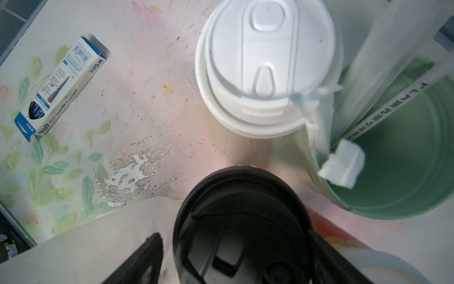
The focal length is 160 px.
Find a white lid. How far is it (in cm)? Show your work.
Pixel: (270, 45)
Edge pixels: (206, 62), (332, 62)
Size in pixels = 332 - 206 = 126 px
Actual size ≈ 6.9 cm
Distance from the camera = focal length * actual size / size in pixels = 160 * 6.9 / 126 = 8.8 cm
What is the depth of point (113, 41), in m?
0.29
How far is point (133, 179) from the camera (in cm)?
28.6
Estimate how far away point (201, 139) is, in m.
0.28
